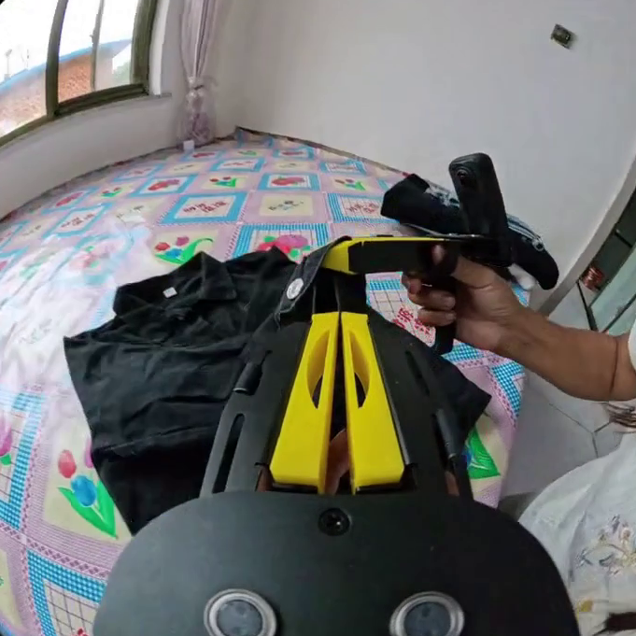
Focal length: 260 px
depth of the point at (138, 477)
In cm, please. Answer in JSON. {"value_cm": 28.3}
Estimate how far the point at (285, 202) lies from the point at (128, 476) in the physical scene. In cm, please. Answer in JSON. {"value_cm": 96.9}
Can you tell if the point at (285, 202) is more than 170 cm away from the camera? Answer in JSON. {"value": false}
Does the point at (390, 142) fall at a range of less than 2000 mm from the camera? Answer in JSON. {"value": true}
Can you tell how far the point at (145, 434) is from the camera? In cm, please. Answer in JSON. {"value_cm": 33.0}
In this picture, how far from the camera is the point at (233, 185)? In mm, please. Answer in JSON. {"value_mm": 1045}
